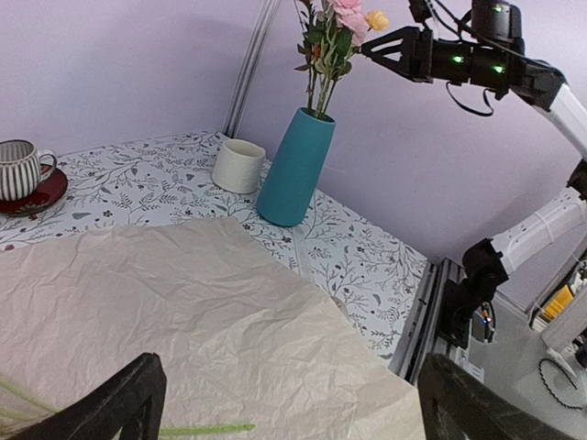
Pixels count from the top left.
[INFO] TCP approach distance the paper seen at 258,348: 17.6 centimetres
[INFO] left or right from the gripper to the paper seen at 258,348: left
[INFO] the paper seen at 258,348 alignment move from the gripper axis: 3.9 centimetres left and 19.6 centimetres down
